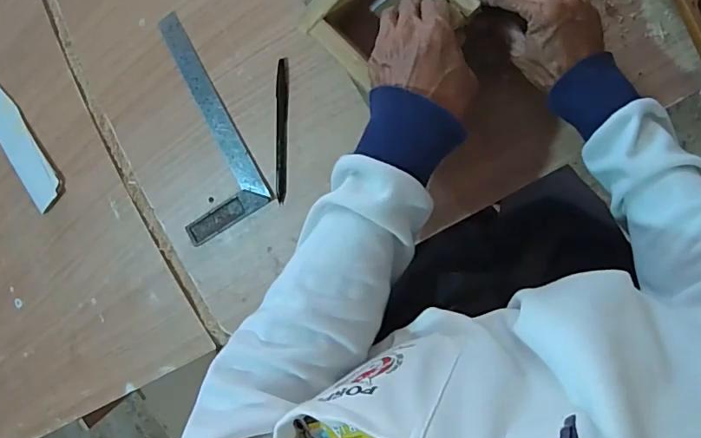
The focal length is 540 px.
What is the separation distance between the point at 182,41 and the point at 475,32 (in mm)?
332

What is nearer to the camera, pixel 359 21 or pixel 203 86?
pixel 359 21

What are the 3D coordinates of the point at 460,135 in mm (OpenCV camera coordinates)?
(78, -60, 377)

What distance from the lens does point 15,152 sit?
2.182 ft

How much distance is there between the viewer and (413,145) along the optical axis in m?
0.365

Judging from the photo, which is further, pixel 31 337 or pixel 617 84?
pixel 31 337

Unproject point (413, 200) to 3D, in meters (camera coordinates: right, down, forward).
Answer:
(0.043, -0.013, 0.366)

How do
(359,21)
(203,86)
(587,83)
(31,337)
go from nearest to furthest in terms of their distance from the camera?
(587,83), (359,21), (203,86), (31,337)

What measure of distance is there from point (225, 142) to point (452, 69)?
29.9cm

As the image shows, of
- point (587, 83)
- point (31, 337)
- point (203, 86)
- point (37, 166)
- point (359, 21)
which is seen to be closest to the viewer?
point (587, 83)

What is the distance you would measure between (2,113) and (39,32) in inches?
5.37

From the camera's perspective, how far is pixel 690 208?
1.045ft

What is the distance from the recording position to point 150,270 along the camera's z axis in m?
0.644

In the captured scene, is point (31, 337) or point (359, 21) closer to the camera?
point (359, 21)

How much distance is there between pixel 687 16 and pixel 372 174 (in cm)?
34.4

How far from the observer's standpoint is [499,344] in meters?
0.309

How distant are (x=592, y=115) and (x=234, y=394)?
32.9cm

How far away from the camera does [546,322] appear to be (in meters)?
0.280

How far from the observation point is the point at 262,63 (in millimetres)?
552

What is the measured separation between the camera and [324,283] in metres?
0.357

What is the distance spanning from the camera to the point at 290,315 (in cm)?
35.1

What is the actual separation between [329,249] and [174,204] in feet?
1.050

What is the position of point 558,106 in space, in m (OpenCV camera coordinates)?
(0.163, -0.089, 0.392)
